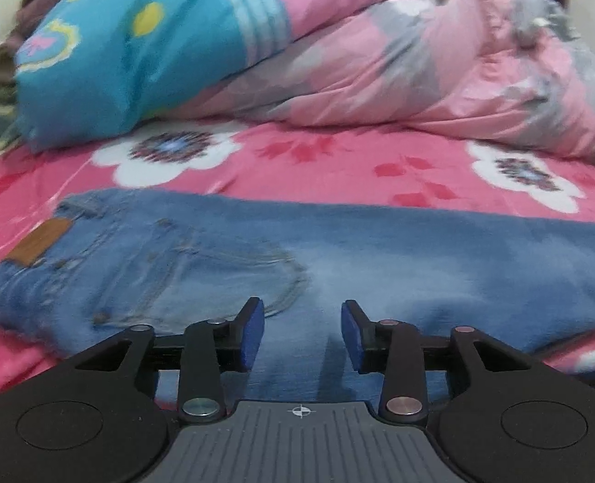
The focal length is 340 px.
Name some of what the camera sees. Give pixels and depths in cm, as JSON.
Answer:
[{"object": "jeans", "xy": [348, 255], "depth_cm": 26.7}, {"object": "pink flowered bed", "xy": [302, 163], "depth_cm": 45.0}]

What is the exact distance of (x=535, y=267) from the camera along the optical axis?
264 mm

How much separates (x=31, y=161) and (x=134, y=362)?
1.770ft

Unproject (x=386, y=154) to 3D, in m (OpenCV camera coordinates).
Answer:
(0.133, -0.129, 0.494)

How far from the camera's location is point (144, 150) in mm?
455

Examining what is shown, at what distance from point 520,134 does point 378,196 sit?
0.416m

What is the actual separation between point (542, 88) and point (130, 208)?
2.501ft

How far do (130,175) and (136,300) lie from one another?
264mm

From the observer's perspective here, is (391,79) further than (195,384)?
Yes

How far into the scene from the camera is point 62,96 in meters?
0.367

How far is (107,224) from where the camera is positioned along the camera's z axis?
24.8cm

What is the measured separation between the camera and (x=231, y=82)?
506 mm

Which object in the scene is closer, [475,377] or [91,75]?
[475,377]

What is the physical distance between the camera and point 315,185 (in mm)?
399

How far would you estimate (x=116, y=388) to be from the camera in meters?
0.064

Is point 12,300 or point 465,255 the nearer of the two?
point 12,300

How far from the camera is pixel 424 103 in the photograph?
0.555m

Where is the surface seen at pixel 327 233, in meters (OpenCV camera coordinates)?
(0.025, -0.007, 0.288)
